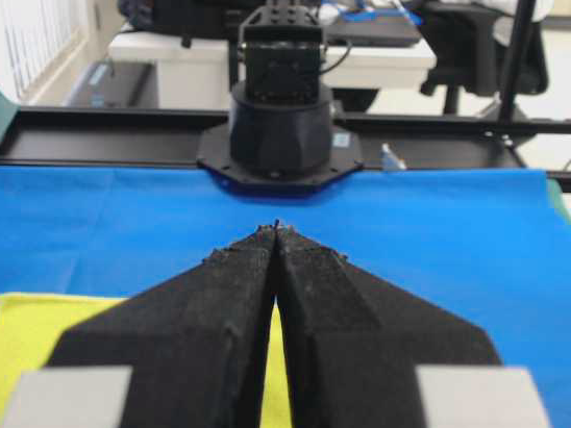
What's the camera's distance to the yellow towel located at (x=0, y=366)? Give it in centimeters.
51.4 cm.

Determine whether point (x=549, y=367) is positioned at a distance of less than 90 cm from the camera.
Yes.

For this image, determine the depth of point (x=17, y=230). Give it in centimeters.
71.6 cm.

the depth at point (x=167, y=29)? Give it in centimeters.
164.4 cm.

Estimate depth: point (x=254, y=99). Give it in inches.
32.2 in.

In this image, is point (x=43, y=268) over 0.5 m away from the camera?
Yes.

